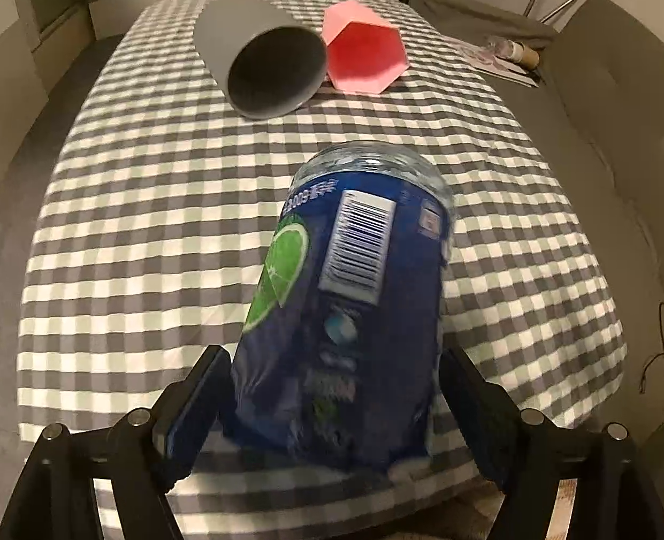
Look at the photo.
the spot at (x=464, y=327) range from camera: 16 cm.
the spot at (x=483, y=204) range from camera: 20 cm.
the spot at (x=96, y=251) range from camera: 14 cm.
the spot at (x=290, y=350) range from camera: 8 cm.
the spot at (x=90, y=101) range from camera: 19 cm.
the spot at (x=407, y=106) range from camera: 24 cm.
the spot at (x=407, y=106) to the spot at (x=483, y=204) dist: 10 cm.
